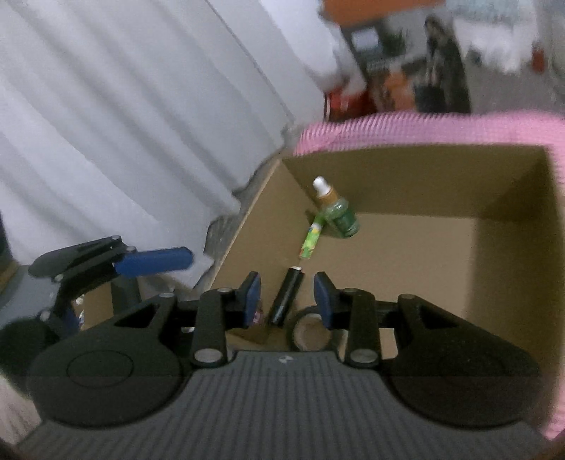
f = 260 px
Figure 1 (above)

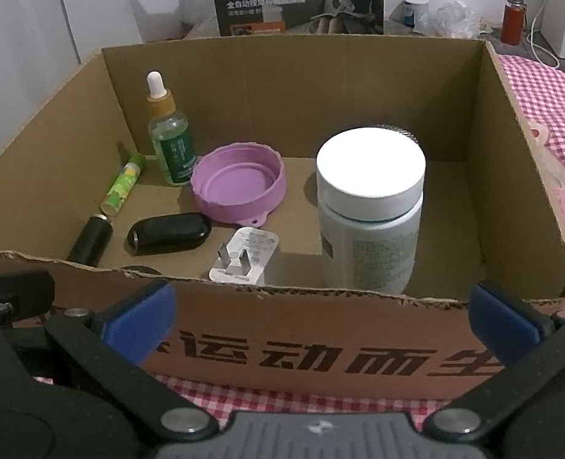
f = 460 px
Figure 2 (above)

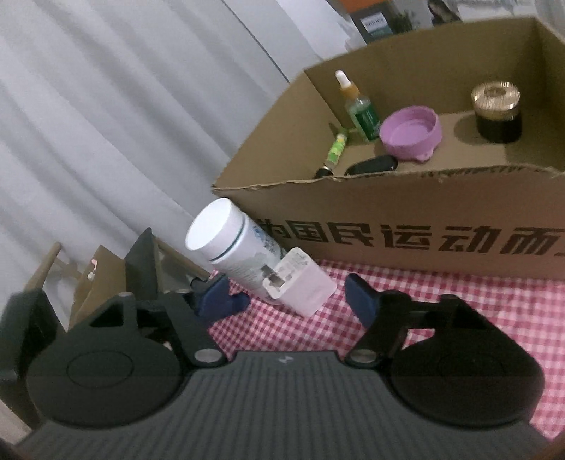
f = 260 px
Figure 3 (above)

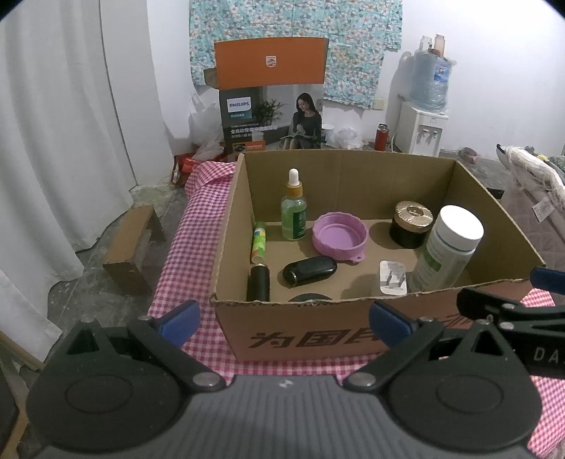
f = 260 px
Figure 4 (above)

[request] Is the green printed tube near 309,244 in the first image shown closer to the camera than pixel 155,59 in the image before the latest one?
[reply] yep
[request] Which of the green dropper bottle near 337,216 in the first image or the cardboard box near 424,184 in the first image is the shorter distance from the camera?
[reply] the cardboard box
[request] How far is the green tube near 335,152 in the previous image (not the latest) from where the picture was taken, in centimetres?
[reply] 33.9 cm
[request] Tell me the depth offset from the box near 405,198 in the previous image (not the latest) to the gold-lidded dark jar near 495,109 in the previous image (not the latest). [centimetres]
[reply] 4.6 cm
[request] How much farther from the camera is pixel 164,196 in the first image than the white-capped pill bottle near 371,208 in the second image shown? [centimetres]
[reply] 87.6 cm
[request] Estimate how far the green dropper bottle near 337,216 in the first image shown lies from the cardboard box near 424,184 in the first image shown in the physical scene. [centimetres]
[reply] 11.2 cm
